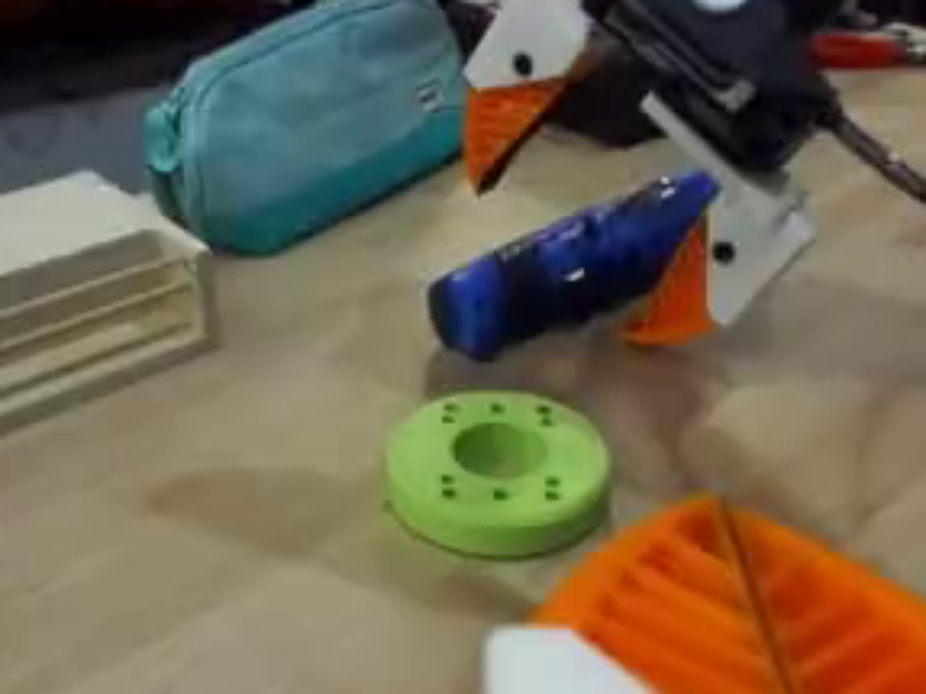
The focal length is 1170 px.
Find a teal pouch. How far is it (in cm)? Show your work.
Position in the image: (308, 117)
Edges: (261, 29), (352, 211)
Apparent size = √((352 − 261)² + (211 − 29)²) = 203 px
True size ≈ 10.5 cm
Distance = focal length × true size / apparent size = 1170 × 10.5 / 203 = 60.5 cm
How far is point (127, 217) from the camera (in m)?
0.54
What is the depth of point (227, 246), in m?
0.63
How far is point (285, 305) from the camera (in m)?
0.59
